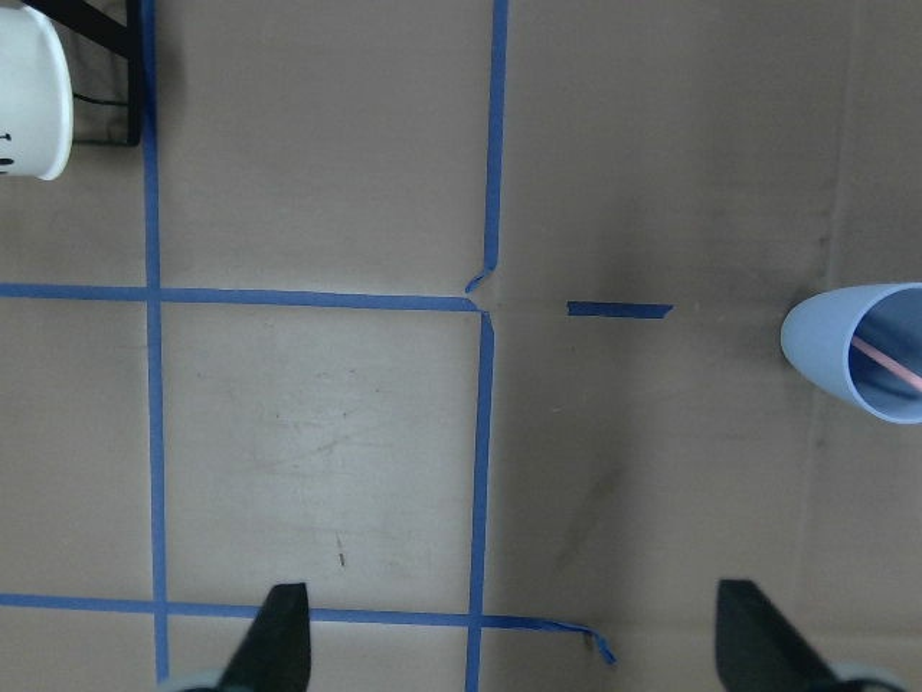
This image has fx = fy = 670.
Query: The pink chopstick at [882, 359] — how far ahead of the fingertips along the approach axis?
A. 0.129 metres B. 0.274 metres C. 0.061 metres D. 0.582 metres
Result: B
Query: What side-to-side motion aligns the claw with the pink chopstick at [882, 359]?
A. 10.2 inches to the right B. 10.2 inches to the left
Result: A
